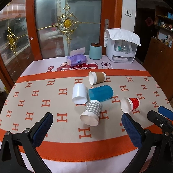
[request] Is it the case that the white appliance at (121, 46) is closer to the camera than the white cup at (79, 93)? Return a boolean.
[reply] False
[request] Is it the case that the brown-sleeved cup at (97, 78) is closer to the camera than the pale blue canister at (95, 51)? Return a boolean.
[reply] True
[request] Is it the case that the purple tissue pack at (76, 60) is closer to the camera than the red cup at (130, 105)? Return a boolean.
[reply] False
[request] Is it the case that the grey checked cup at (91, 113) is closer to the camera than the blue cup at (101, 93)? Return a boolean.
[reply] True
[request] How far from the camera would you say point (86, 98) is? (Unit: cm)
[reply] ~34.0 cm.
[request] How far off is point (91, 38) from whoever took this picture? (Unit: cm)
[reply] ~68.8 cm.
